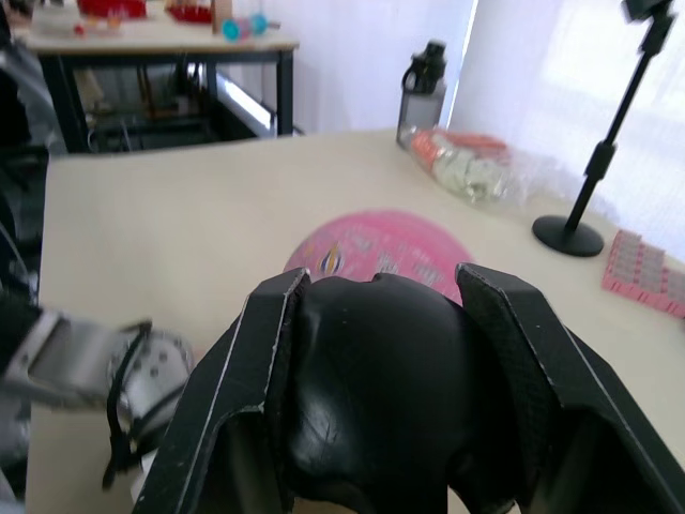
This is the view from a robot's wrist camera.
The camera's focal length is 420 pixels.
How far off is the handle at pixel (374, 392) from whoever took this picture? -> 6.4 cm
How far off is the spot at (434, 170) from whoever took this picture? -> 74.2 cm
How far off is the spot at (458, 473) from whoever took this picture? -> 6.1 cm
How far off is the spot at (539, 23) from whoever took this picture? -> 80.8 cm
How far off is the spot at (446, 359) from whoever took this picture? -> 6.9 cm
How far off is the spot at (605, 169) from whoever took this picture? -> 57.2 cm
